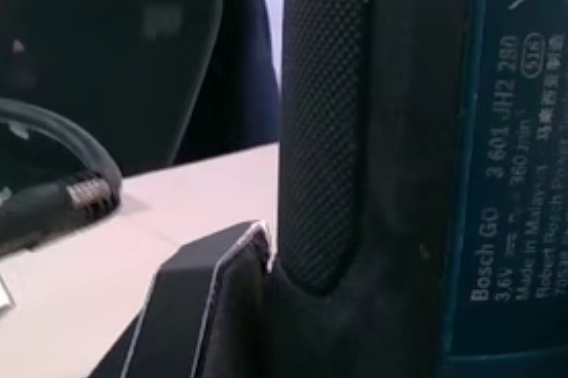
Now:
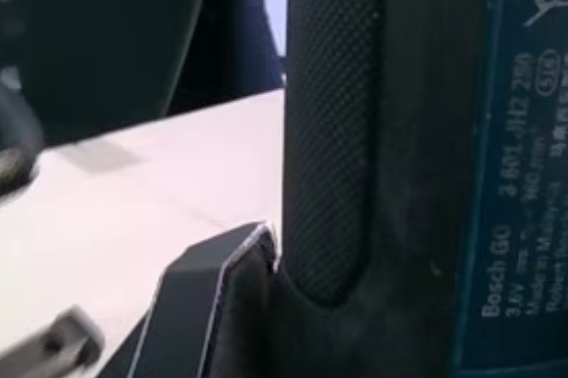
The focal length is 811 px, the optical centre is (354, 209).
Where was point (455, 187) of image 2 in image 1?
moved
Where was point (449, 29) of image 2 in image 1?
moved
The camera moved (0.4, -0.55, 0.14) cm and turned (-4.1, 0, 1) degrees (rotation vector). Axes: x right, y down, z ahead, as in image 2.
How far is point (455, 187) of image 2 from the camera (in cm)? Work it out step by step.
Match in image 1: it moved, so can't triangulate
Depth by eye: about 6.8 cm
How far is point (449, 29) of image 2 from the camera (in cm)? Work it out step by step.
Match in image 1: it moved, so can't triangulate
Depth by eye: about 6.5 cm
